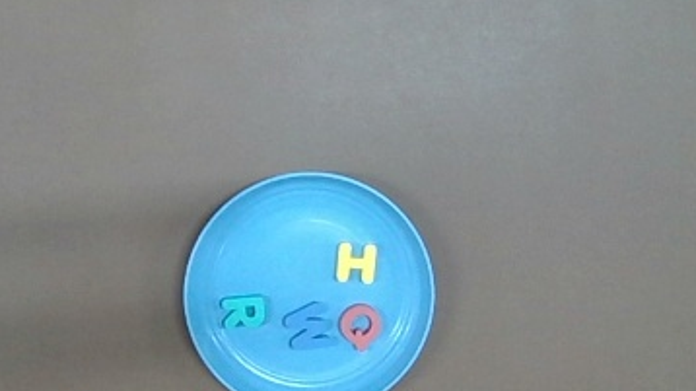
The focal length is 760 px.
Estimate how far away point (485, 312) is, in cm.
61.7
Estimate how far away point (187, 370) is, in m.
0.625
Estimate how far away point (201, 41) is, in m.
0.593
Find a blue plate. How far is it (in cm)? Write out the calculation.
Position in the image: (277, 234)
Edge pixels: (183, 294), (436, 294)
Span in the image = 436 - 183 = 253 px
Real span ≈ 19.9 cm
Distance = focal length × real span / span in the image = 760 × 19.9 / 253 = 59.8 cm
